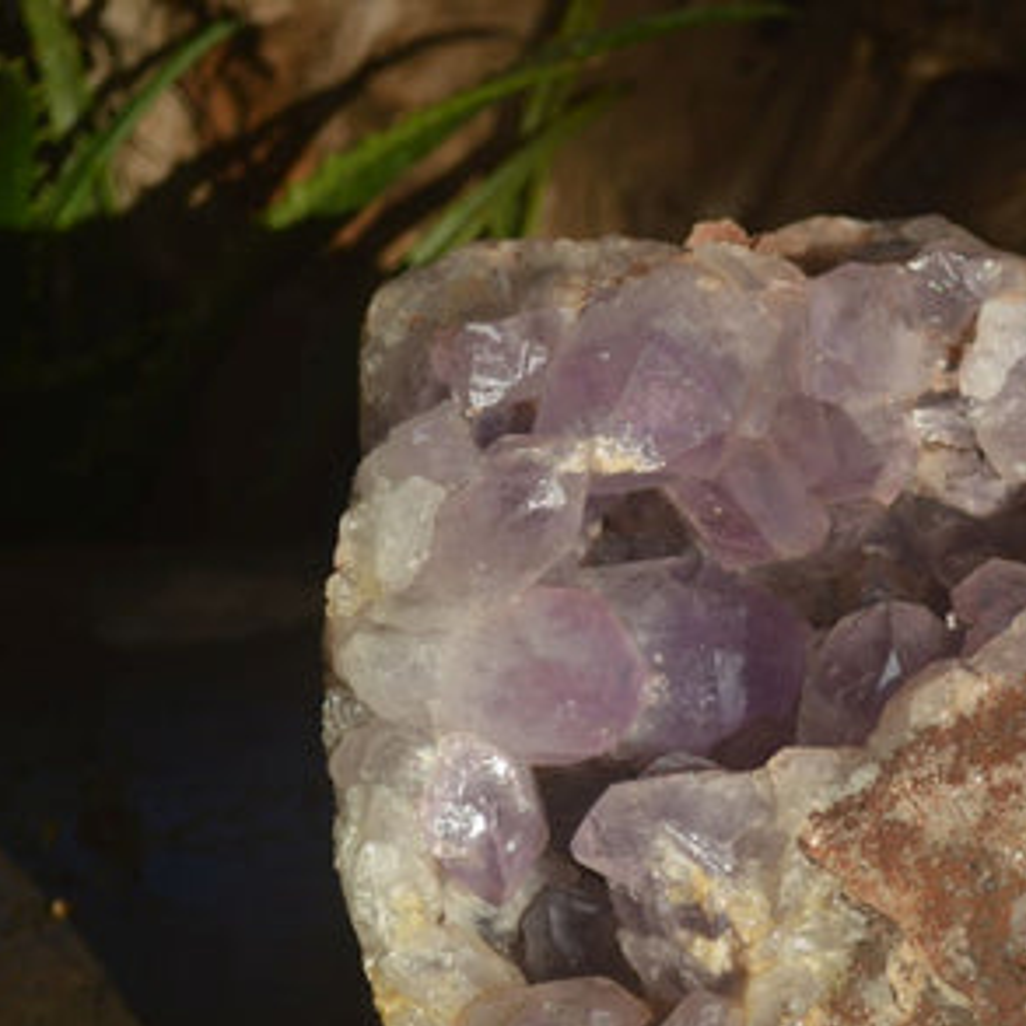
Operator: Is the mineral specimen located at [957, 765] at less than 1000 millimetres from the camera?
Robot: yes
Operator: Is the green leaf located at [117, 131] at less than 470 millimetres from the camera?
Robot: no
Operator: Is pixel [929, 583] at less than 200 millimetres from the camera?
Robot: no
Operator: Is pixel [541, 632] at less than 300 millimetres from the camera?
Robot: no
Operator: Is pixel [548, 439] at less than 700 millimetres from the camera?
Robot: yes
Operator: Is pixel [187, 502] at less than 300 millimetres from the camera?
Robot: no
